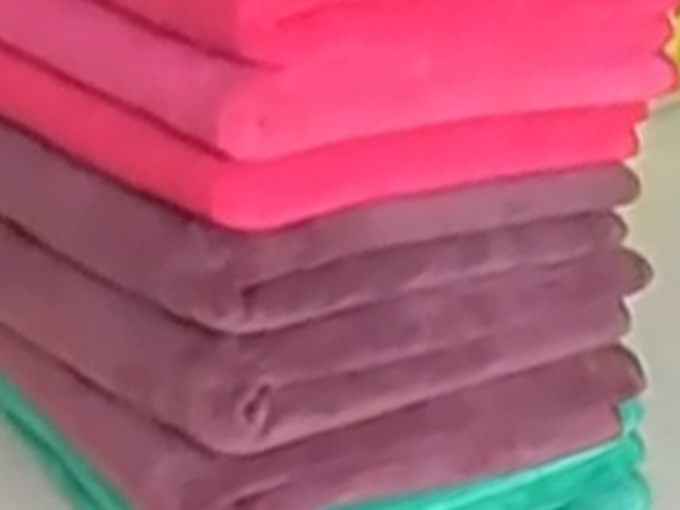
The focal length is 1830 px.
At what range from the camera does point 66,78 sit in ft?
1.709

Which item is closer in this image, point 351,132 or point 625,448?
point 351,132

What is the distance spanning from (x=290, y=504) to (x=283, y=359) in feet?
0.163

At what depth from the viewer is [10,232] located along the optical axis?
54.5cm

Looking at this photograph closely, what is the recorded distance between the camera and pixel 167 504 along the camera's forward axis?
1.609ft

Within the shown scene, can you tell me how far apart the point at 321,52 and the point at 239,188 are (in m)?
0.040

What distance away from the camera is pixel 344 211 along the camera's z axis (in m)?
0.490

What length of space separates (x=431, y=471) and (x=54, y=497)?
0.402ft

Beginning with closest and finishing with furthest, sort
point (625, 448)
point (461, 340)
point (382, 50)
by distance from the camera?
point (382, 50)
point (461, 340)
point (625, 448)

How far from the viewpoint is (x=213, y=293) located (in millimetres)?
472

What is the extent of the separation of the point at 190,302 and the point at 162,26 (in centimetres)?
7.3

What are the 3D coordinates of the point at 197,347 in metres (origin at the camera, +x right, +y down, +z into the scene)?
(-0.038, 0.024, 0.483)

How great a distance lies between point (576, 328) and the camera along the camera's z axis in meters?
0.563

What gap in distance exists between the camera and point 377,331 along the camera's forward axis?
1.662 feet

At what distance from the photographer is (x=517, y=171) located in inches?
21.03

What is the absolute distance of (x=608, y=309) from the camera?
1.877 feet

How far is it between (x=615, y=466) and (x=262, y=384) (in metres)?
0.165

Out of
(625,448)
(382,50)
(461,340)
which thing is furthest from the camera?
(625,448)

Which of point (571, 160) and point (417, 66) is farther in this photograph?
point (571, 160)

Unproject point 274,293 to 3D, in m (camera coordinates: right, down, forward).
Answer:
(-0.017, 0.010, 0.479)

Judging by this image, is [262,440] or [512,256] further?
[512,256]

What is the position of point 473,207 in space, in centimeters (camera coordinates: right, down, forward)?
(3.8, -1.4, 52.3)

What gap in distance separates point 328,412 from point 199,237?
2.51 inches
